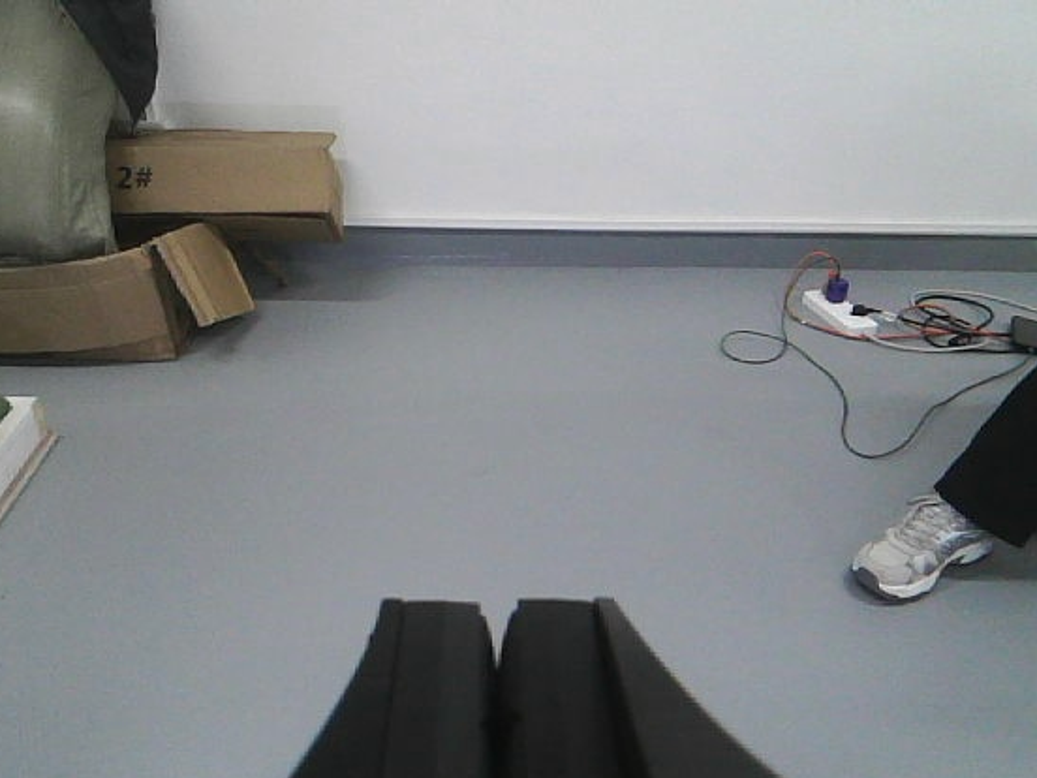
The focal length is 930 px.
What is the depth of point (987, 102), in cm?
231.5
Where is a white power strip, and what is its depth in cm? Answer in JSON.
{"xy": [838, 318], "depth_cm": 225.6}
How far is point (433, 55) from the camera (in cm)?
224.6
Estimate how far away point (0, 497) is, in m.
1.603
